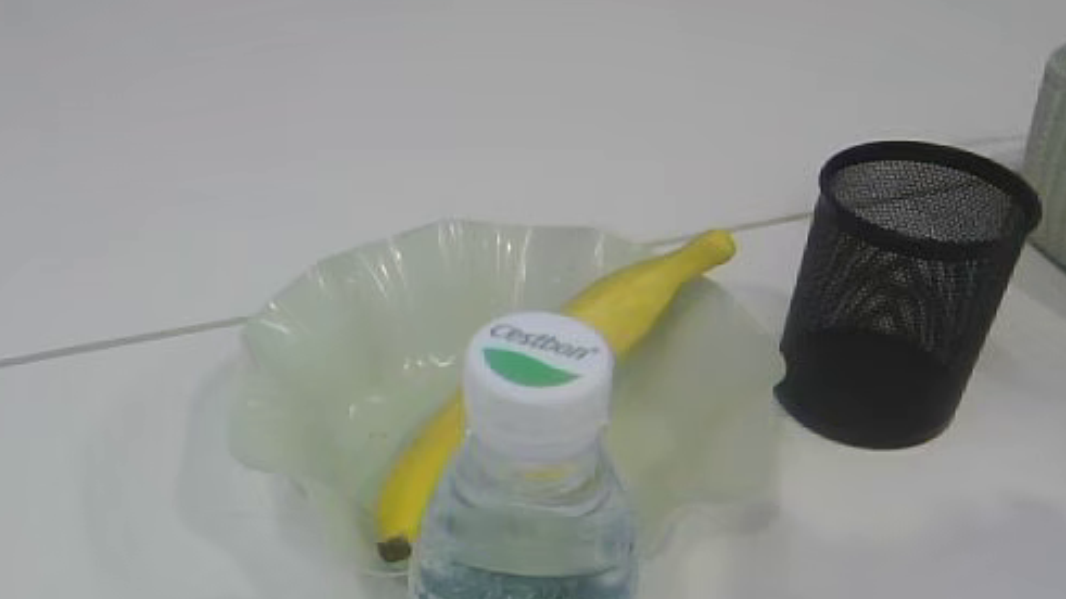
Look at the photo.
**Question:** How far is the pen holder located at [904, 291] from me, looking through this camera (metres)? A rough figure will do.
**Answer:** I'd estimate 0.41m.

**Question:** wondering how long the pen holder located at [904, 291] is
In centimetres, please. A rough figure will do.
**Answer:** 13cm end to end.

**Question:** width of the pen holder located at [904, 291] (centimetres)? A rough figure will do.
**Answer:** About 8cm across.

